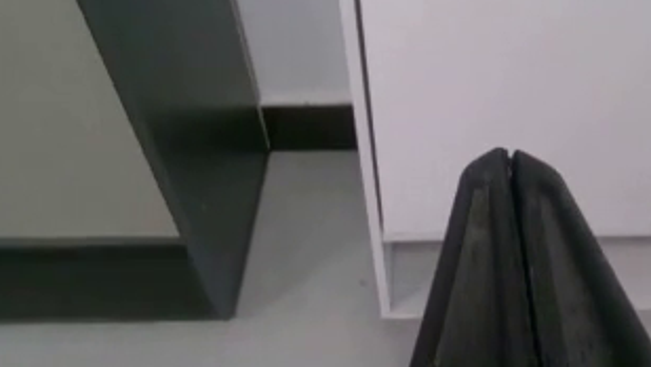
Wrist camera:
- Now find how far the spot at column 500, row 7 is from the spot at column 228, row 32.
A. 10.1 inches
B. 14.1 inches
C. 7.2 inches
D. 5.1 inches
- B. 14.1 inches
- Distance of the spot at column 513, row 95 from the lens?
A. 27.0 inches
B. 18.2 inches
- B. 18.2 inches
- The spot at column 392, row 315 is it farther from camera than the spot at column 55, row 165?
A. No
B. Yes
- B. Yes
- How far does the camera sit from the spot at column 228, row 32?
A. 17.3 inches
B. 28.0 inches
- B. 28.0 inches
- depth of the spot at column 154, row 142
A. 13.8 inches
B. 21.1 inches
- B. 21.1 inches
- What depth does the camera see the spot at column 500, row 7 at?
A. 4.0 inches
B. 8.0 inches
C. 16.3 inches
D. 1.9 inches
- C. 16.3 inches
